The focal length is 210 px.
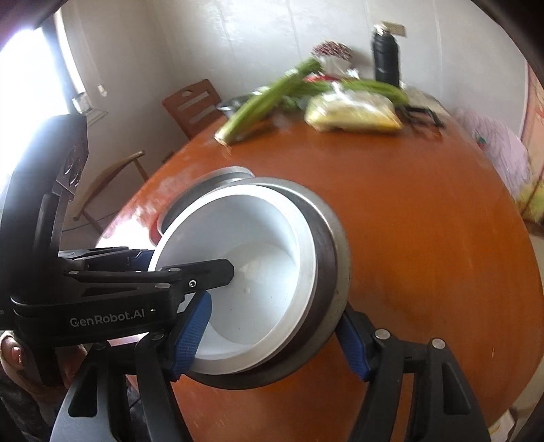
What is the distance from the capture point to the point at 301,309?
8.4 centimetres

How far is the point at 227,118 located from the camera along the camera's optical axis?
21.75 inches

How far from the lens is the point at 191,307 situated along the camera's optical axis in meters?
0.098

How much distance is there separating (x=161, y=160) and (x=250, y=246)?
133.0cm

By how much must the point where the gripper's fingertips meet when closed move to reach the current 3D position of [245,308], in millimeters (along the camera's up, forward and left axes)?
(-11, 5, 17)

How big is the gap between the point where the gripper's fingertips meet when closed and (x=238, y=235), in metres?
0.049

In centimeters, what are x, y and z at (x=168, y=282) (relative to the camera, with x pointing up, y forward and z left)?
(-2.3, 9.6, 5.2)

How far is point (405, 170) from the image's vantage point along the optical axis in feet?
0.928

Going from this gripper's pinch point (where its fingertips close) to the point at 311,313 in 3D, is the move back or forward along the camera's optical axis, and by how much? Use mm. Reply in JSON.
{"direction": "back", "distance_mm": 38}

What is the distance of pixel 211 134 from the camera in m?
0.552

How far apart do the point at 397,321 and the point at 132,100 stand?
1.438 metres

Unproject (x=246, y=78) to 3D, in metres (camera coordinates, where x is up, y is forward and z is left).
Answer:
(0.975, 0.999, 0.143)

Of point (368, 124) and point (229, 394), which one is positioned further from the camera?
point (368, 124)

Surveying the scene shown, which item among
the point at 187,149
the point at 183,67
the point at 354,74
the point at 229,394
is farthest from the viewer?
the point at 183,67

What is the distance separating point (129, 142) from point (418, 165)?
1.306 meters

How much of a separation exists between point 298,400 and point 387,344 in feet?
0.388

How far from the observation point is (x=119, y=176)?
878 mm

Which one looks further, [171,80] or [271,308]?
[171,80]

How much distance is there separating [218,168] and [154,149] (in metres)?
1.025

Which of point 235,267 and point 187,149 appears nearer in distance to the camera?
point 235,267

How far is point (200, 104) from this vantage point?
3.414 feet

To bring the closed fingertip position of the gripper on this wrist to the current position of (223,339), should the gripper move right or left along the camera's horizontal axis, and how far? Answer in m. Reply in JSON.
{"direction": "left", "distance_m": 0.031}

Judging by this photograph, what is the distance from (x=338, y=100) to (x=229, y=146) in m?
0.280

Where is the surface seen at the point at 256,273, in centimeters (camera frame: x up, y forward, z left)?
(-2.4, 14.2, 0.9)

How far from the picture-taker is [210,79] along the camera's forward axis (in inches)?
40.97

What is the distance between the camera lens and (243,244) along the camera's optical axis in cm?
15.4

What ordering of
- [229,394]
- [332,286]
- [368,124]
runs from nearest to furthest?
[332,286]
[229,394]
[368,124]
